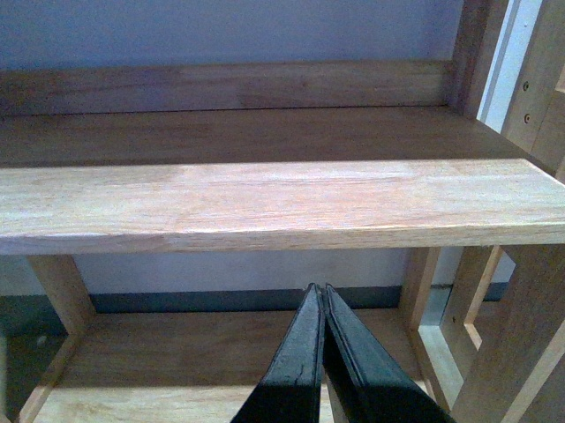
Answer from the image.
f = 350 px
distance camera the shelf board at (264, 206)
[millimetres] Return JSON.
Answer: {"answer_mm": 267}
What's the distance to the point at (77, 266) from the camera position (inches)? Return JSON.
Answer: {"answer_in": 26.1}
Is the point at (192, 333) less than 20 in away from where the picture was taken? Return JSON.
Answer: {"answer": false}
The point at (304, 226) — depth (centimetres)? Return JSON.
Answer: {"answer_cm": 24.3}
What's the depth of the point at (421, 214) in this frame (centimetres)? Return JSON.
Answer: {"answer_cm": 25.4}
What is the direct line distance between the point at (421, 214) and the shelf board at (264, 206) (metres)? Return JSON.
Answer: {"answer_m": 0.115}
